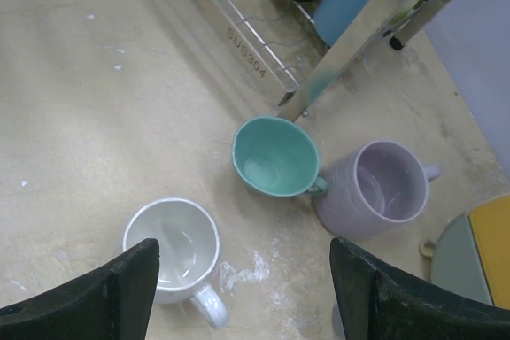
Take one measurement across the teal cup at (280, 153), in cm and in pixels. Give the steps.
Real size ~ 8.4 cm
Endpoints: (280, 118), (280, 197)
Size in the image = 197 - 118 = 79 px
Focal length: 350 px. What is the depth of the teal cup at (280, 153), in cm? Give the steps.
Distance = focal length * real size / size in the image = 350 * 8.4 / 79 = 37.2 cm
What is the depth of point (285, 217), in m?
0.409
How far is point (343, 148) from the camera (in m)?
0.454
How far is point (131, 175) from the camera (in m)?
0.373
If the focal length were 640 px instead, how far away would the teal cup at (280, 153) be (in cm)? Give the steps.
Distance = focal length * real size / size in the image = 640 * 8.4 / 79 = 68.1 cm
